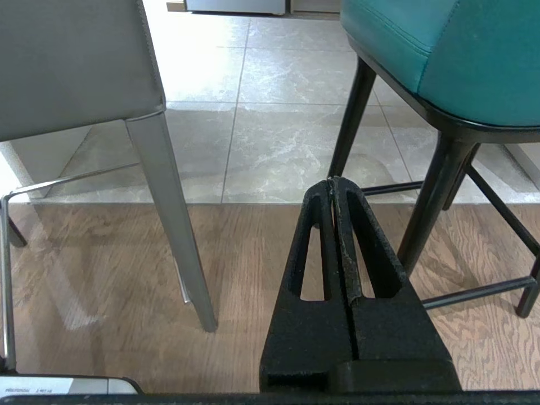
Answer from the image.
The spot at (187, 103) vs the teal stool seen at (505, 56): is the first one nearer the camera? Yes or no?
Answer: No.
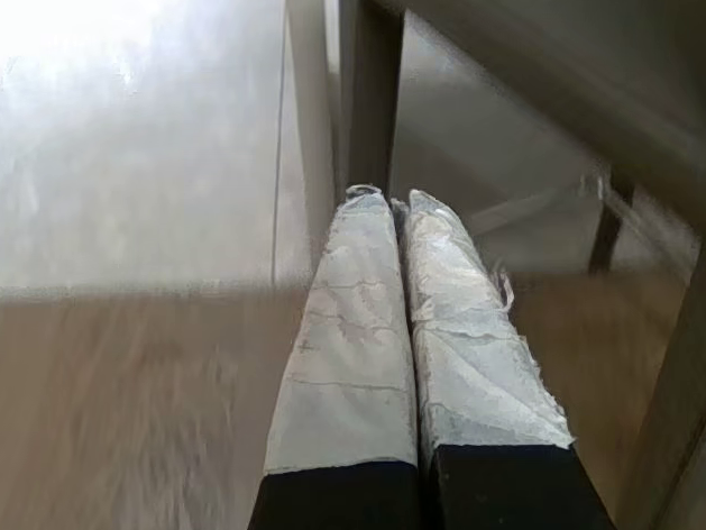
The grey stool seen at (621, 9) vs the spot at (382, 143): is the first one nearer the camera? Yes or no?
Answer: Yes.
